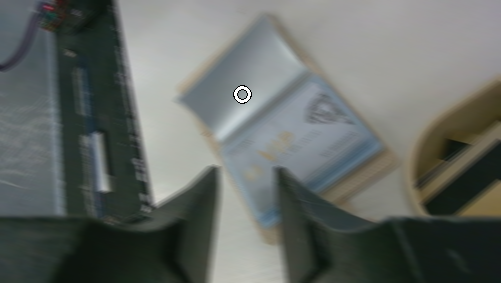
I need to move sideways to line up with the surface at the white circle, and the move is 0.4 centimetres left.
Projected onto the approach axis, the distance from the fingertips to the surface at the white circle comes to 7.6 centimetres.
